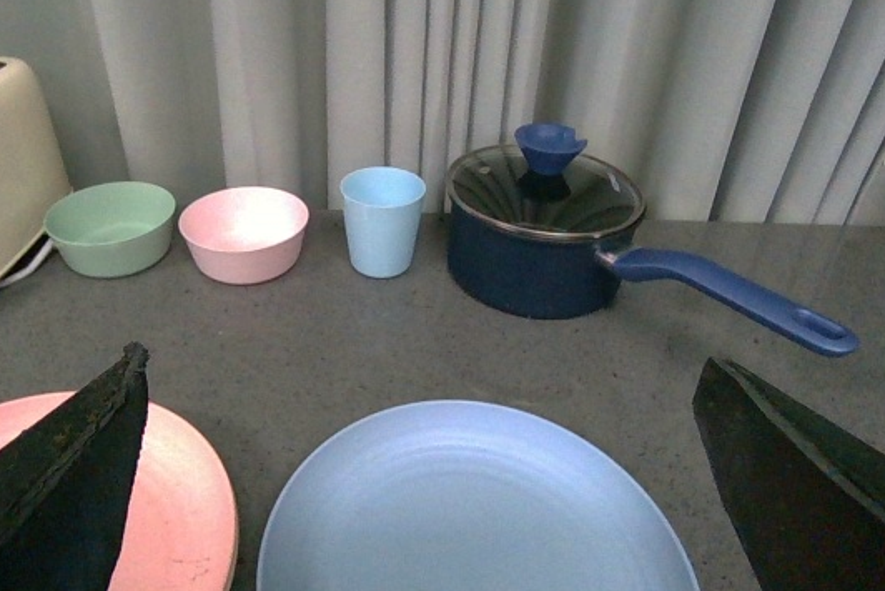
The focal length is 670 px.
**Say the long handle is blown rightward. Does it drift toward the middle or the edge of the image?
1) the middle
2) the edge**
2

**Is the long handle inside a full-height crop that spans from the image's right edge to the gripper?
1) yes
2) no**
1

